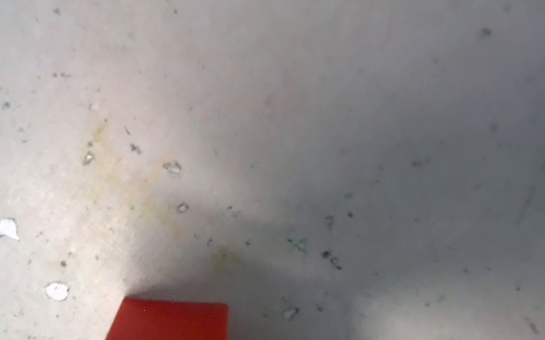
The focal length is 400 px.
> Between the red brick seen at 167,330 and the spot at 447,27, what's the distance? I need it in meters.
0.099 m.
> what is distance of the red brick seen at 167,330 to the camera
I need it in meters.
0.105 m.
> What depth does the camera see the spot at 102,110 at? I need it in meters.
0.100 m.
